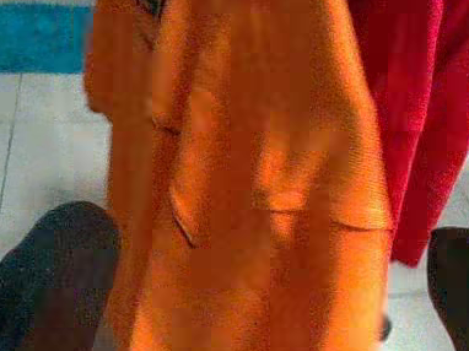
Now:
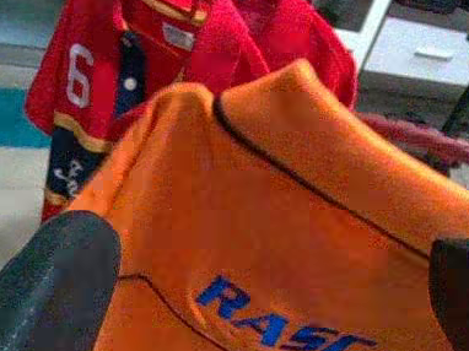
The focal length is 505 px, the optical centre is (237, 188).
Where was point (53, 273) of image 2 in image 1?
on the gripper
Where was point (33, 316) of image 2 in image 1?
on the gripper
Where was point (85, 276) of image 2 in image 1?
on the gripper
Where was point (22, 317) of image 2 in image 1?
on the gripper
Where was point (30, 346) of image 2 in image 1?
on the gripper
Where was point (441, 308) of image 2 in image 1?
on the gripper
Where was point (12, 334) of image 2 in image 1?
on the gripper
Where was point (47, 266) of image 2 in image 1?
on the gripper
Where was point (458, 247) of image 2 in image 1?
on the gripper
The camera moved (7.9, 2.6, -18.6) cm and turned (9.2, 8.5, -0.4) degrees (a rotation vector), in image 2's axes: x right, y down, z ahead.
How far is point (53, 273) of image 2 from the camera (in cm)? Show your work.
Same point in image 1: it moves with the camera, so can't triangulate
Depth ~ 7.4 cm
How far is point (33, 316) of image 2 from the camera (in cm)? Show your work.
Same point in image 1: it moves with the camera, so can't triangulate
Depth ~ 6.6 cm
